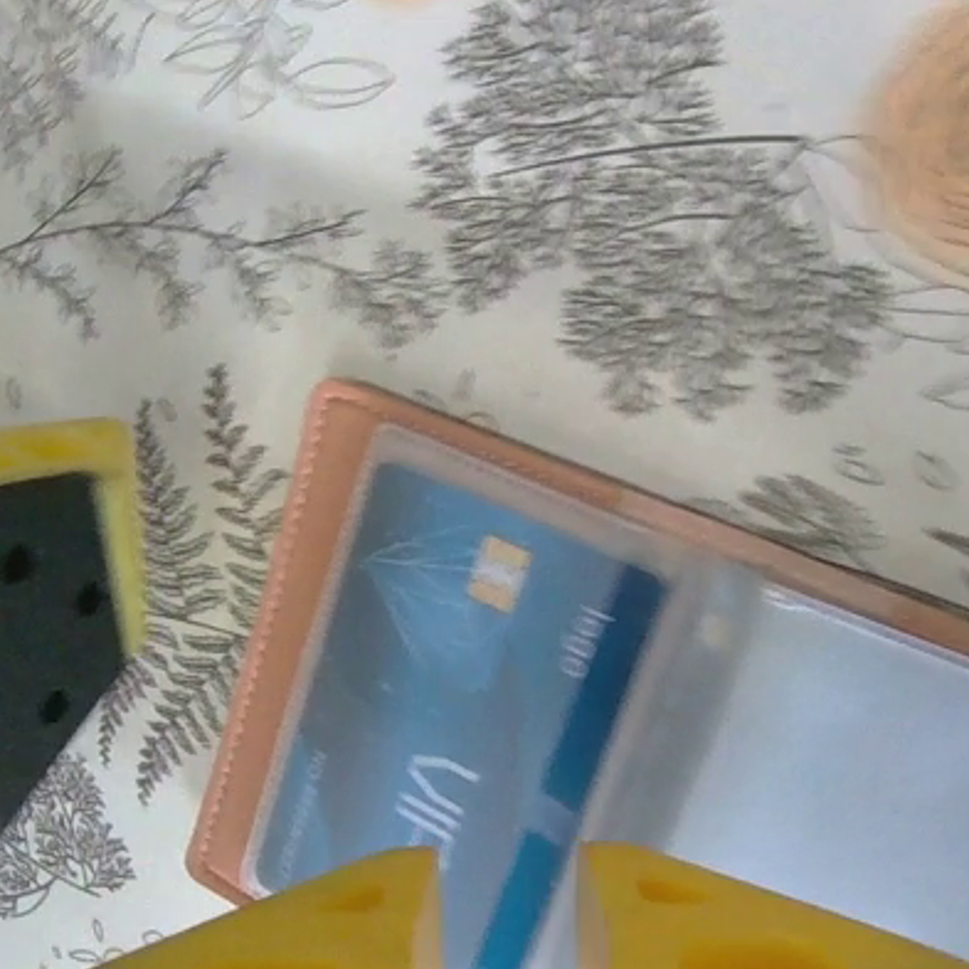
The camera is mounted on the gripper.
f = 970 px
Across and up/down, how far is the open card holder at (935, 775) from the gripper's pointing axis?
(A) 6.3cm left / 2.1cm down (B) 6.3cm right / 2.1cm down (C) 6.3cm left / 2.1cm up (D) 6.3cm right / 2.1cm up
(B)

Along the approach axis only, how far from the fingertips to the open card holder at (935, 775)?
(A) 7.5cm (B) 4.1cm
(B)

